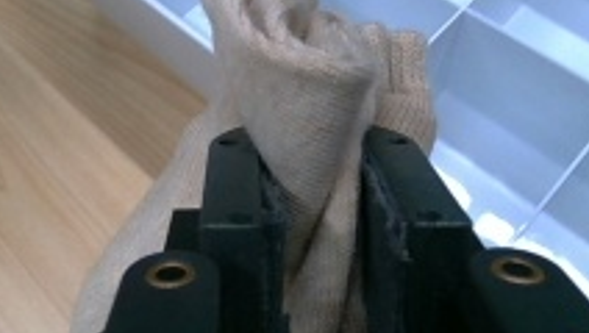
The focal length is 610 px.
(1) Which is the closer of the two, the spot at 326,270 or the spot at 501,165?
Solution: The spot at 326,270.
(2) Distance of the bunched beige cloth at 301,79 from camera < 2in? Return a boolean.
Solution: False
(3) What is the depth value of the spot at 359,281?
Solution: 3.6in.
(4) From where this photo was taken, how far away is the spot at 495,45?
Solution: 8.7in.
